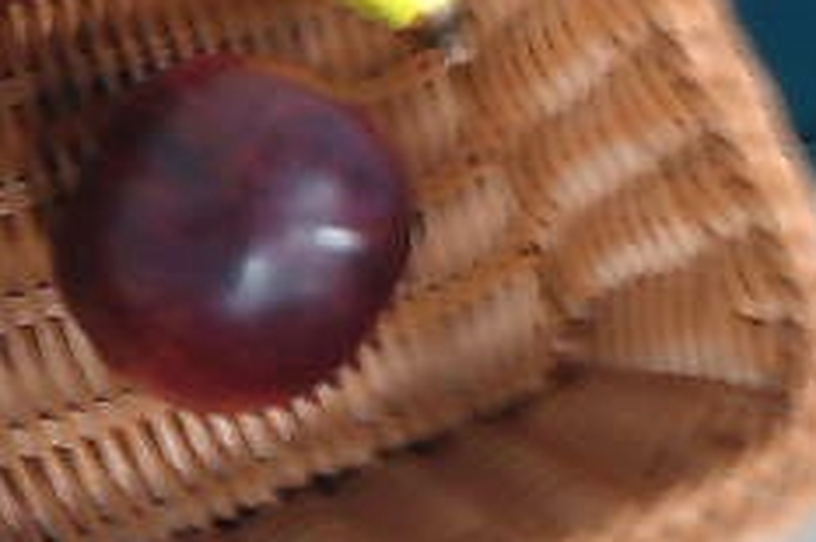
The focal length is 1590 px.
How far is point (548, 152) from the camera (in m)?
0.31
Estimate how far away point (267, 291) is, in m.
0.25
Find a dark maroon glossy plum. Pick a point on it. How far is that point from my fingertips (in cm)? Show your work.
Where the fingertips would meet: pixel (428, 460), depth ~ 12.3 cm
Dark maroon glossy plum: pixel (236, 236), depth ~ 24.9 cm
Forward = object depth - fingertip depth = 24.9 - 12.3 = 12.6 cm
Right of the fingertips ~ -2.9 cm
Down from the fingertips ~ -0.5 cm
Straight-line distance = sqrt(forward**2 + right**2 + down**2) = sqrt(12.6**2 + (-2.9)**2 + (-0.5)**2) = 12.9 cm
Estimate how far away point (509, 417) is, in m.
0.31
